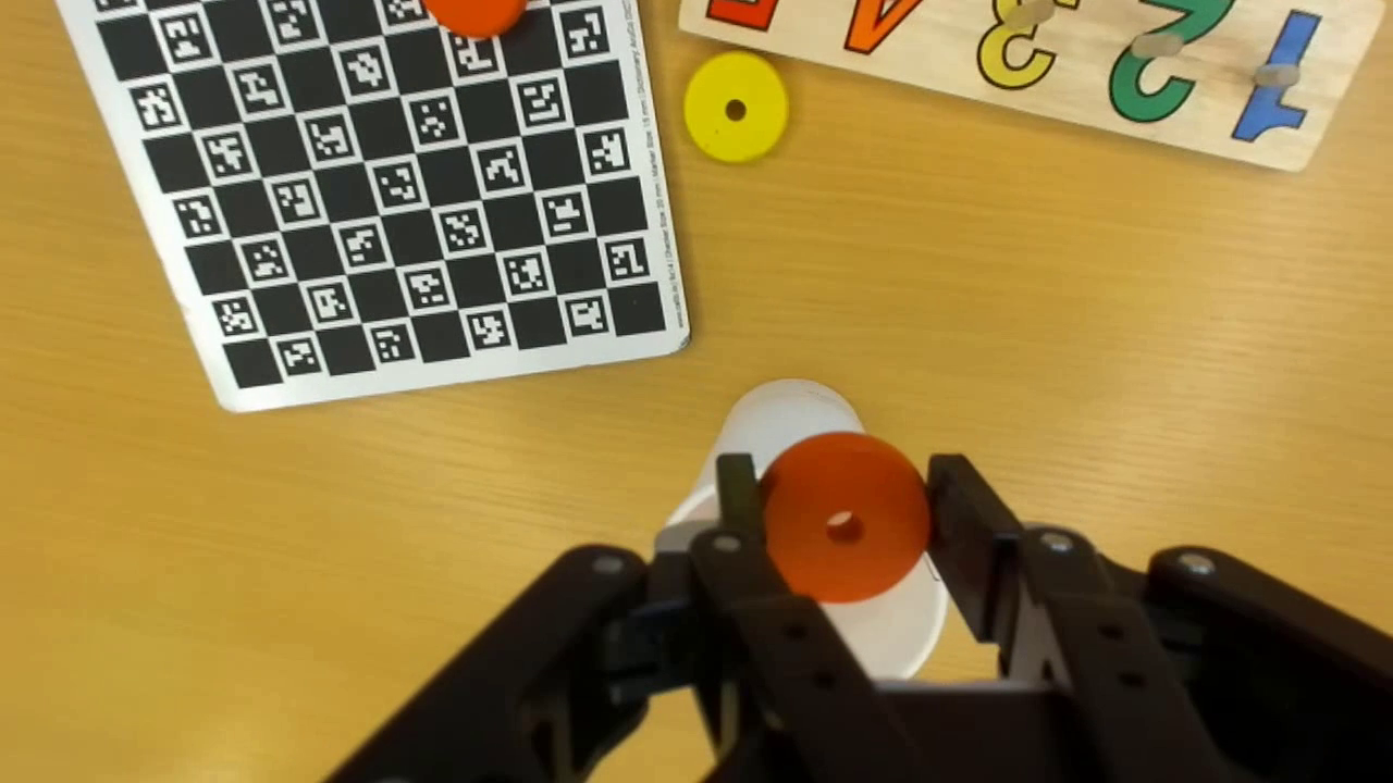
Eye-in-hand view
**Question:** I'm about to grab the yellow circle. How wide is it? I need it in centimeters. Round it. Return JSON.
**Answer:** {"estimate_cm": 4}

**Question:** Given the orange disc @ (839, 485) and the white cup @ (887, 626), return the one farther from the camera. Return JSON.
**Answer:** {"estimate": "white cup"}

**Question:** How far do you reckon the checkered board @ (398, 183) is from the orange disc @ (839, 485)? I need it in centimeters. Round it. Return JSON.
**Answer:** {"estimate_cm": 22}

**Question:** Guess how far the yellow circle is from the lens. I need it in centimeters. Round it. Return JSON.
**Answer:** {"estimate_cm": 28}

